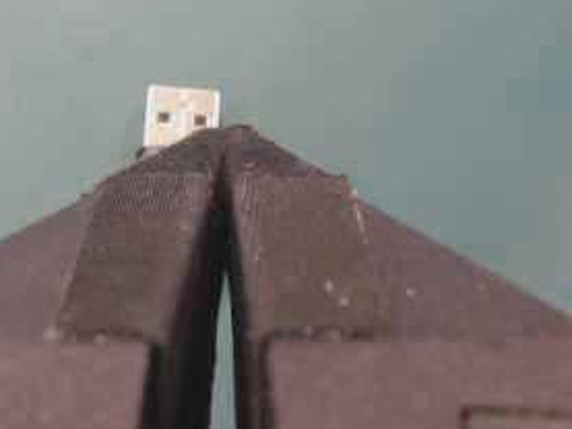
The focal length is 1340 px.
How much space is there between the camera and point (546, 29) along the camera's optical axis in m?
0.26

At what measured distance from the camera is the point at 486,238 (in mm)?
232

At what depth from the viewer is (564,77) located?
0.25 metres

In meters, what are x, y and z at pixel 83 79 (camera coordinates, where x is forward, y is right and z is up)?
(0.245, -0.037, 0.025)

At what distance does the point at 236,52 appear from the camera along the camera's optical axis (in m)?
0.25

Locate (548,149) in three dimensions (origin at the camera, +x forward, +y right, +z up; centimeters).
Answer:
(24.2, 4.7, 1.2)

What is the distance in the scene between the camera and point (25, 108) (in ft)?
0.79

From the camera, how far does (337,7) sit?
25.7 centimetres

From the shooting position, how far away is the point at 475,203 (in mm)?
235

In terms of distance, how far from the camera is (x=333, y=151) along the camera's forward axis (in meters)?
0.24

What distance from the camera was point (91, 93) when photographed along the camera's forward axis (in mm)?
243
